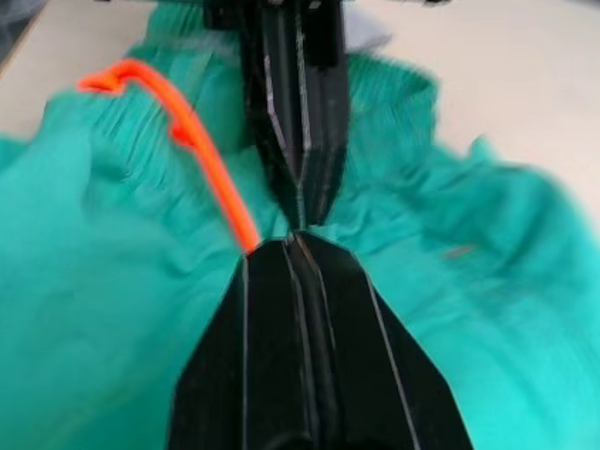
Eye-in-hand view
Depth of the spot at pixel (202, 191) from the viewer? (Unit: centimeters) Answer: about 16.2 cm
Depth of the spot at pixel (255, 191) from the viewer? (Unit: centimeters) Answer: about 16.9 cm
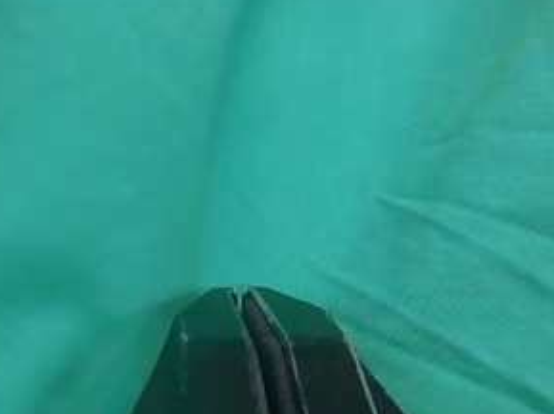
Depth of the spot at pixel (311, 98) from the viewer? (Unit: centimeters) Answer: about 10.2 cm
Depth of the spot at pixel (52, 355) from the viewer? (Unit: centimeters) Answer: about 8.6 cm
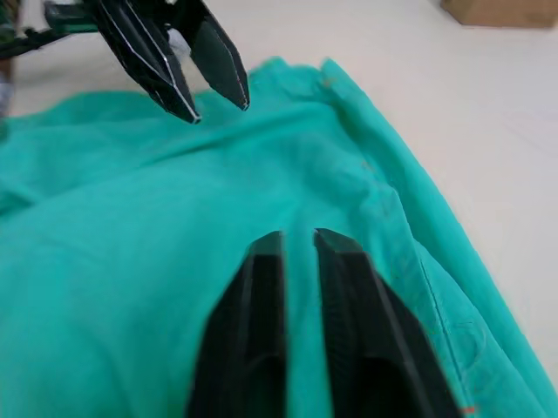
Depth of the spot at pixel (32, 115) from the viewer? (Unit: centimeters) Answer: about 22.9 cm
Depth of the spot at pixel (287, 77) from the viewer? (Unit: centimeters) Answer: about 26.7 cm
